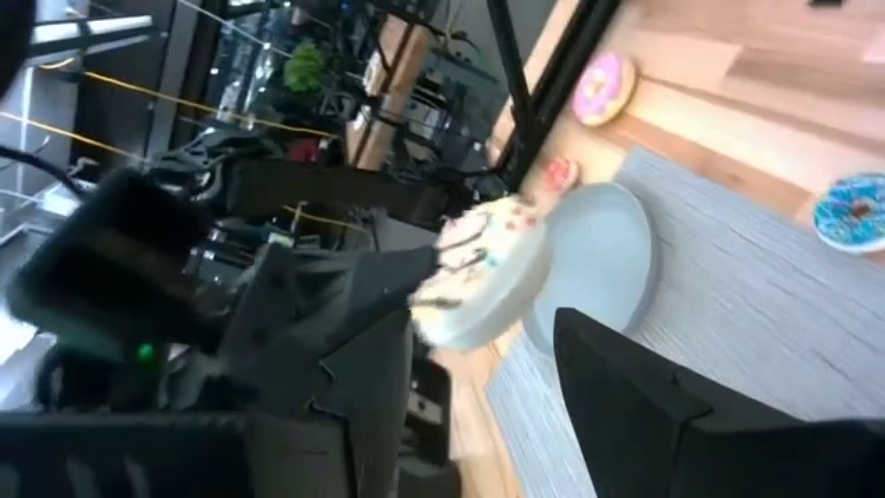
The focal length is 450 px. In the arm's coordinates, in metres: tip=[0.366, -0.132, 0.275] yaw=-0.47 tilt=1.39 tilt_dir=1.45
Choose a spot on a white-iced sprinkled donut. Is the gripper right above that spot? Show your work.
White-iced sprinkled donut: at (472, 299)
Where the gripper would land: (487, 332)
Gap right in the image ≈ 0.003 m
Gap up in the image ≈ 0.005 m
Image right, in the arm's axes = (cos(yaw), sin(yaw)) = (cos(-0.47), sin(-0.47)) = (0.892, -0.453)
Image up, in the arm's axes = (-sin(yaw), cos(yaw)) = (0.453, 0.892)
Move = gap right · image right + gap up · image up = 0.003 · (0.892, -0.453) + 0.005 · (0.453, 0.892) = (0.005, 0.003) m
Target = tip + move = (0.366, -0.132) + (0.005, 0.003) = (0.371, -0.129) m
Distance to move = √(0.005² + 0.003²) = 0.006 m
Lined up (within 0.02 m)? 0.006 < 0.02, so yes
